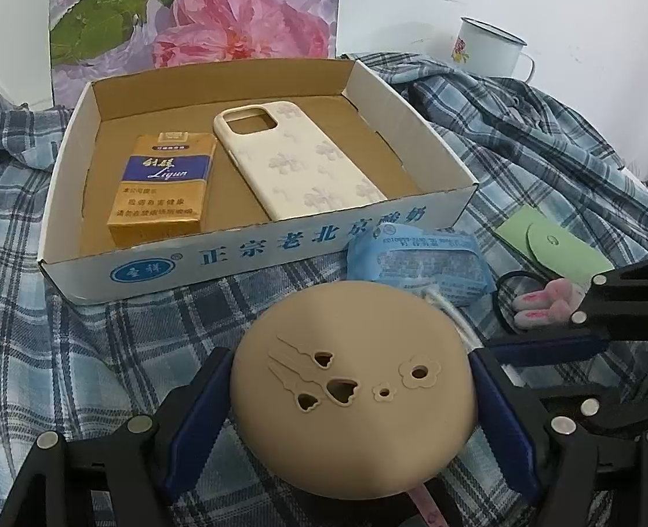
Of the two, the point at (120, 14) and the round tan disc at (352, 388), which one is farther back? Reply in plain English.
Answer:
For the point at (120, 14) versus the round tan disc at (352, 388), the deeper object is the point at (120, 14).
Which is the far one, the point at (436, 100) or the point at (148, 115)? Reply in plain English.
Answer:
Measured from the camera, the farther of the point at (436, 100) and the point at (148, 115) is the point at (436, 100).
At what distance from the camera does the point at (158, 345) appear, in centimetres? Reply in plain English.
Answer:
From the viewpoint of this photo, the point at (158, 345) is 14.9 cm away.
